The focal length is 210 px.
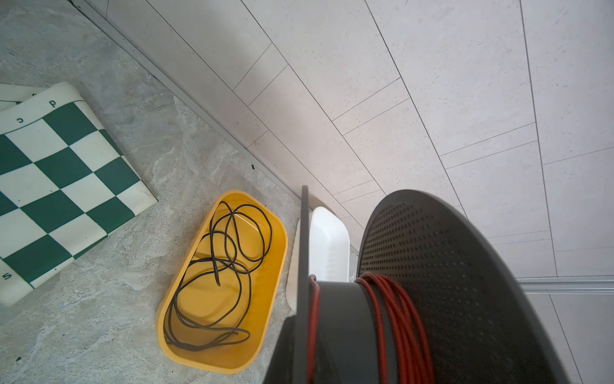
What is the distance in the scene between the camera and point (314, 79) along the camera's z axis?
0.367 meters

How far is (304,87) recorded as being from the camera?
14.96 inches

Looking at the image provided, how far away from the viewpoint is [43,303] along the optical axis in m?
0.237

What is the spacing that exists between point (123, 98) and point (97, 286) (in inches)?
10.48

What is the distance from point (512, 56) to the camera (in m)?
0.281

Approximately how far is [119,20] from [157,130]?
18.4 cm

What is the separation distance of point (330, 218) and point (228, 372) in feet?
1.266

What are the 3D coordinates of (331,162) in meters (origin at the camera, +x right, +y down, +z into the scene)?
(0.081, -0.090, 0.501)

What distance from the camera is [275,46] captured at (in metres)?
0.341

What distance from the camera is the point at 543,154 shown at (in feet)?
1.202

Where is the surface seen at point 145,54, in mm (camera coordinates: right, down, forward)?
(-282, -262, 400)

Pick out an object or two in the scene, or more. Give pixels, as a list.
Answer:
- loose thin black cable (232, 266)

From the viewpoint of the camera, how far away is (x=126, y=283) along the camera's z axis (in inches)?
11.48

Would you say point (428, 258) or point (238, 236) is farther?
point (238, 236)

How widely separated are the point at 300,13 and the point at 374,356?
0.378 meters

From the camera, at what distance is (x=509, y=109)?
0.328 metres

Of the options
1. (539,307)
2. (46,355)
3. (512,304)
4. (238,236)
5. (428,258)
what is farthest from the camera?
(539,307)

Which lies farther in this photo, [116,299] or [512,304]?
[116,299]
